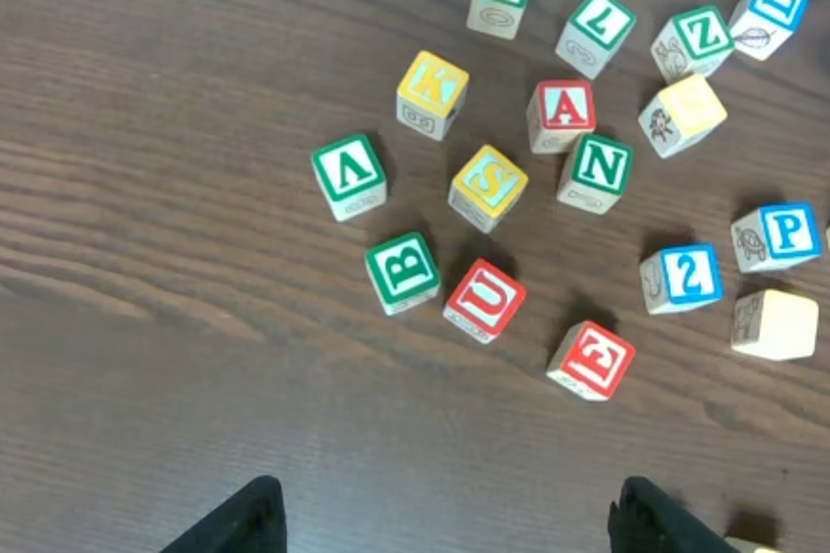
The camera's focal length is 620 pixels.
Input: In which lateral direction, left or right, does the red-edged block at 487,297 sit relative to the gripper?
Output: right
Input: Which horizontal and vertical shift centers the end effector on the red-lettered cube at 563,101? (in inches)
Output: right by 2.5in, up by 0.8in
Input: Estimate the gripper-frame move that brings the fingertips to the yellow-topped cube at 680,116. (in inches)
Output: right by 5.1in, up by 0.5in, forward by 10.8in
Input: What's the approach-axis offset to the red-edged block at 487,297 from the fingertips? (in inches)
Output: 8.1in
Input: The red-lettered cube at 563,101 — how far ahead of the fingertips along the approach axis? (in inches)
Output: 10.8in
Input: Measure the sideways offset of the yellow-faced cube at 490,181 from the jaws. (in inches)
Output: right by 1.0in
Input: What's the approach-axis offset to the yellow-faced cube at 490,181 from the fingertips? (in inches)
Output: 9.5in
